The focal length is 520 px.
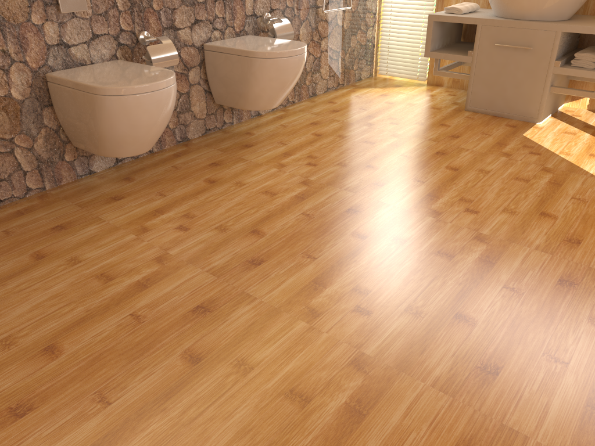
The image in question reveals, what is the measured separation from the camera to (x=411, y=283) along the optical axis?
1.69 metres

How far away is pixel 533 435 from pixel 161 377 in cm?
91

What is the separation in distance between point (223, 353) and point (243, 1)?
7.17 feet

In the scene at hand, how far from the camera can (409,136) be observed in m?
2.95

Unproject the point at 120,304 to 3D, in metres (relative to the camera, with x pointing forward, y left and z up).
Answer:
(1.60, 0.55, -0.25)

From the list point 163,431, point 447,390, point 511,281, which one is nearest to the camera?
point 163,431

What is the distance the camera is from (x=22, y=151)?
2.19 meters

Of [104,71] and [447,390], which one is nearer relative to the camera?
[447,390]

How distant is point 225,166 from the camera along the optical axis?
8.45ft

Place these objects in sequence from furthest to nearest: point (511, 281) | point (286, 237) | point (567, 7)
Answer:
1. point (567, 7)
2. point (286, 237)
3. point (511, 281)

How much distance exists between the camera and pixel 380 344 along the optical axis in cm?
143

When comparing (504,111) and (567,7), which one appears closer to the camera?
(567,7)

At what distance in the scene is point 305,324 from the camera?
4.95 ft

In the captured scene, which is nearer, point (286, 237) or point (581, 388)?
point (581, 388)

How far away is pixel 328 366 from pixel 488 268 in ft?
2.41

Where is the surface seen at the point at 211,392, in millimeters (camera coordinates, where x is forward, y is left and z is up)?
(1286, 215, -424)

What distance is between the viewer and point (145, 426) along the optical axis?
1.20 metres

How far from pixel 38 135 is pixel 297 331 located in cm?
150

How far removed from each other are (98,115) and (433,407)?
161cm

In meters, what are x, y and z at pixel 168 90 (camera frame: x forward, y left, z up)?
(2.07, 0.52, 0.53)

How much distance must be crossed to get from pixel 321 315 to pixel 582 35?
111 inches

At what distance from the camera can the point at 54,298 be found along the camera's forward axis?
1635 mm

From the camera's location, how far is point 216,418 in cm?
122
